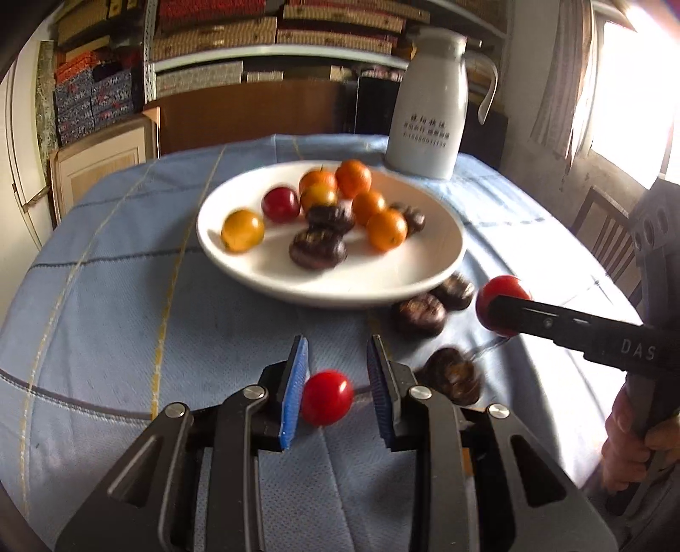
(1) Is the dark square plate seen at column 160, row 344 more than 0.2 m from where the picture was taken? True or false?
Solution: This photo doesn't show any dark square plate.
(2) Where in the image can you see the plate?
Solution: column 382, row 276
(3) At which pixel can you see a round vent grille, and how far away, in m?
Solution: I can't answer that: there isn't a round vent grille in the photo.
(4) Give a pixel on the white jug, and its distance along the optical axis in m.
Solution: column 429, row 106, 0.350 m
